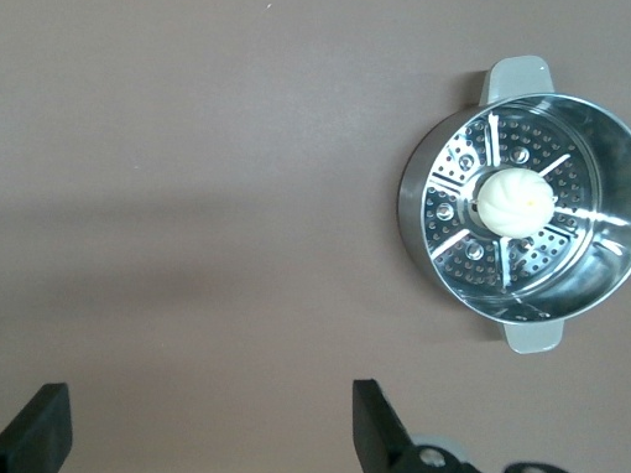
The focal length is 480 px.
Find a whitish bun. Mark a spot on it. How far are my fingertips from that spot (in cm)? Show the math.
Where the fingertips would meet: at (214, 388), depth: about 16.4 cm
Whitish bun: at (515, 202), depth: about 51.4 cm
Forward = object depth - fingertip depth = 51.4 - 16.4 = 35.0 cm
Right of the fingertips: about 30.2 cm
Down from the fingertips: about -7.2 cm
Distance = sqrt(forward^2 + right^2 + down^2) = sqrt(35.0^2 + 30.2^2 + (-7.2)^2) = 46.8 cm
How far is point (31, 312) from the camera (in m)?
0.576
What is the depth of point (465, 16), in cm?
52.7
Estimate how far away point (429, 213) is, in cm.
55.5
